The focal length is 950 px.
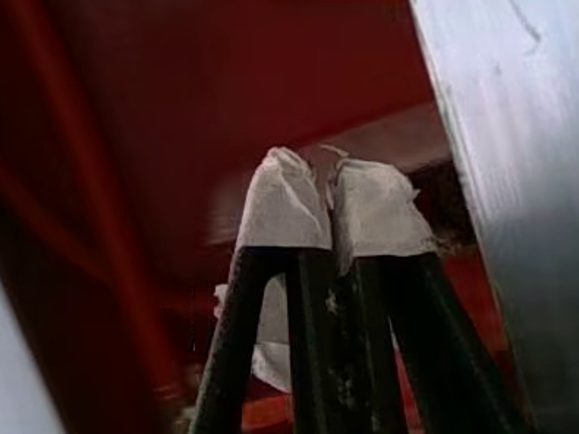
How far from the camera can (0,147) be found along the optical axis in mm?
539

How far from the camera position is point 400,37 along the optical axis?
558 mm

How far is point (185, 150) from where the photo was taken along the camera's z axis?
1.875 ft

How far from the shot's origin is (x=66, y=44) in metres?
0.547

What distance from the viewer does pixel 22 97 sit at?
528mm

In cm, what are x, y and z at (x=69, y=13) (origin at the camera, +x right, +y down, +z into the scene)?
(-12.8, -11.8, 54.3)

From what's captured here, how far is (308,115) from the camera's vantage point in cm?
57.2

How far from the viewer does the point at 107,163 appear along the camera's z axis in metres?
0.552

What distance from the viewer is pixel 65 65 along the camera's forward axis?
20.60 inches

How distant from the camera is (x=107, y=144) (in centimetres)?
56.0
